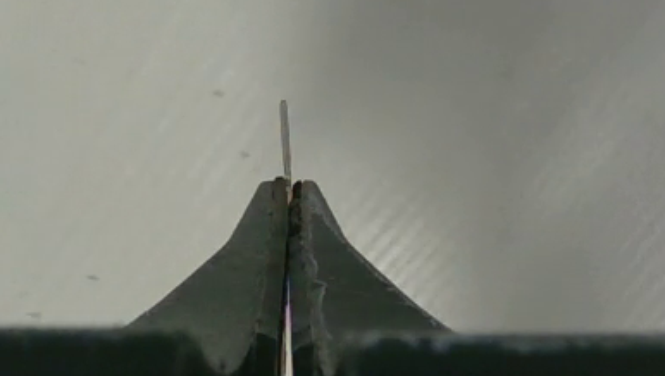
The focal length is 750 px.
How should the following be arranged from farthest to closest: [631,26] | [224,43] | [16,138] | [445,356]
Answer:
[16,138] > [224,43] > [631,26] > [445,356]

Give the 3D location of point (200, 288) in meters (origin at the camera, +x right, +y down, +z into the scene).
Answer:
(-0.016, 0.012, 0.093)

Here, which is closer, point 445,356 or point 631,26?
point 445,356

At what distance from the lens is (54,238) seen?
25.2 cm

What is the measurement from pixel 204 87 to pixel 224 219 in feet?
0.141

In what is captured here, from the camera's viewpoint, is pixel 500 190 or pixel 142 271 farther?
pixel 142 271

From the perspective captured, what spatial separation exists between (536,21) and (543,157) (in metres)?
0.039

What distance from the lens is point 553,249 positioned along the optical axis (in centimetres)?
22.4

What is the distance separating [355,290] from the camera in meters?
0.093

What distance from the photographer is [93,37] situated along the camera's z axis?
0.753ft

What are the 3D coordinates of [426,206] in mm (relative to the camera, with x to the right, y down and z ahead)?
(28, 5, 227)

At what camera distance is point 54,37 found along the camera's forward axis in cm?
23.2

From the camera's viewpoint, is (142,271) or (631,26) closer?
(631,26)

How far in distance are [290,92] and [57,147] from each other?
0.269 feet

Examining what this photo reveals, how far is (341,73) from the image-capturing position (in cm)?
22.0

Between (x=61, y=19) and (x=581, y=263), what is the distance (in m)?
0.176

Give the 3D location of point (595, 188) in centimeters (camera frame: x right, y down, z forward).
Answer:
(7.5, 0.0, 21.7)

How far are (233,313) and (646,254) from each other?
0.554 feet

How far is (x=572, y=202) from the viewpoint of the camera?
0.719 ft

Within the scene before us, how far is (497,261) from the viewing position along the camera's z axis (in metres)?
0.228

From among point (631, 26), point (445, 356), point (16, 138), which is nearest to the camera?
point (445, 356)

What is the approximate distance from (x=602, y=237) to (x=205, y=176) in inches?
4.73

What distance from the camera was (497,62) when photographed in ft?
0.693
